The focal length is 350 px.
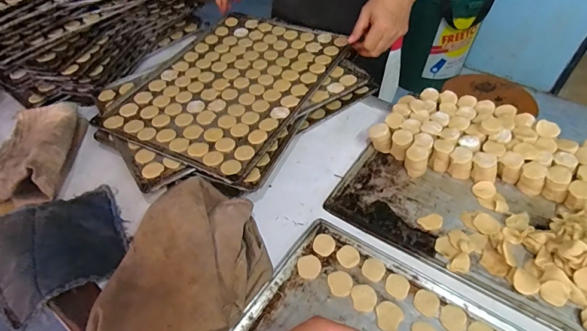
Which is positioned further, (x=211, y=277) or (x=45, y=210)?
(x=45, y=210)

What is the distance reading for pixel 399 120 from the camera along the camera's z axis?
1.945ft

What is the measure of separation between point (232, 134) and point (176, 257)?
0.716 feet

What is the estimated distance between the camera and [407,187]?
549 millimetres

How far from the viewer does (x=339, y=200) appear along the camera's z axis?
533 mm

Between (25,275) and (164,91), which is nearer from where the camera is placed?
(25,275)

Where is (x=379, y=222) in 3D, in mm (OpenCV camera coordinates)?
(125, 84, 506)

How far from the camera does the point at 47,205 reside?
525 mm

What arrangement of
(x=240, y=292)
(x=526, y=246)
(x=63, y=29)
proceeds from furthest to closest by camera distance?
(x=63, y=29), (x=526, y=246), (x=240, y=292)

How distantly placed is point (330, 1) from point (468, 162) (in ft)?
1.555

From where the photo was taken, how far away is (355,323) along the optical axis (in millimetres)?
409

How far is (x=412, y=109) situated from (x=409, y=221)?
0.210 m

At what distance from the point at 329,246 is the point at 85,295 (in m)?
0.312

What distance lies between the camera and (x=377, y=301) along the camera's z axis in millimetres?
422

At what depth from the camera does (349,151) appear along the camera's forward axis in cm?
60.8

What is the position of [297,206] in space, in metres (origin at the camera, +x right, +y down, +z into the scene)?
(0.007, 0.064, 0.535)

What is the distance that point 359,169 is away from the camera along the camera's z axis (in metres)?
0.572

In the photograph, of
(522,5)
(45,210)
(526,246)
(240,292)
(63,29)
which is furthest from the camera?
(522,5)

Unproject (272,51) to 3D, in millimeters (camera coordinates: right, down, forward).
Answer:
(-44, -243, 747)

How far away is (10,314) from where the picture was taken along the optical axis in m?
0.439

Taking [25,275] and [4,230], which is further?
[4,230]

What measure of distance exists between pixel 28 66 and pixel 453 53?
1786 millimetres

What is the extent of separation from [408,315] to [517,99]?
0.971m
